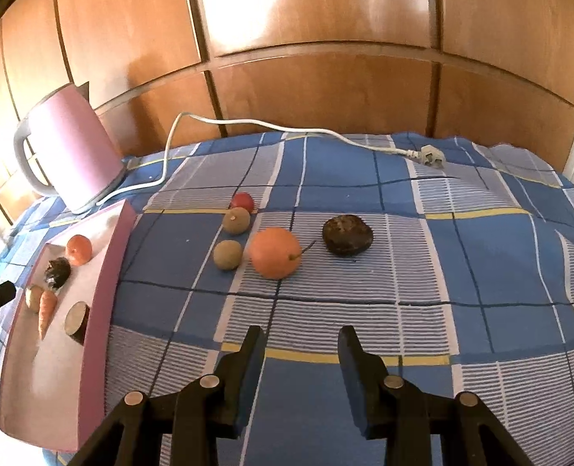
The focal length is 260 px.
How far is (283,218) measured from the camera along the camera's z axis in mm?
264

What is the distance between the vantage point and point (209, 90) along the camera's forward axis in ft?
1.343

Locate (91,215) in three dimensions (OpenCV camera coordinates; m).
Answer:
(-0.272, -0.033, 0.285)

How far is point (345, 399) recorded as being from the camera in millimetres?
129

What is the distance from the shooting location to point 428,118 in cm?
37.2

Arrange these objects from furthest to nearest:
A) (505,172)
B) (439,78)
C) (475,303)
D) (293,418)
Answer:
(439,78) > (505,172) > (475,303) > (293,418)

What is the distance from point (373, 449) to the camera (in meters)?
0.102

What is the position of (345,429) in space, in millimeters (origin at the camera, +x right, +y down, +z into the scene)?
(33, 113, 115)

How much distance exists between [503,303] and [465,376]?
0.264 feet

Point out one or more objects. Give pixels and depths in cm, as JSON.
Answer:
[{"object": "small red fruit", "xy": [242, 201], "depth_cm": 26.9}, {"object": "plug", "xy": [431, 156], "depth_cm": 29.5}]

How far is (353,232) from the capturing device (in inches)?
8.25

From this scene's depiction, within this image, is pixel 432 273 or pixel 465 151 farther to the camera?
pixel 465 151

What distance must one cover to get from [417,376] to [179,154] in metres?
0.478

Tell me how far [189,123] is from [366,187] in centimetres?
37.2

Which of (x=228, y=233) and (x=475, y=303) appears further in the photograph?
(x=228, y=233)

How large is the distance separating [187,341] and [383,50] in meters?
0.461

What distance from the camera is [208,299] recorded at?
20.1 cm

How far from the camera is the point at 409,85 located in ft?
1.126
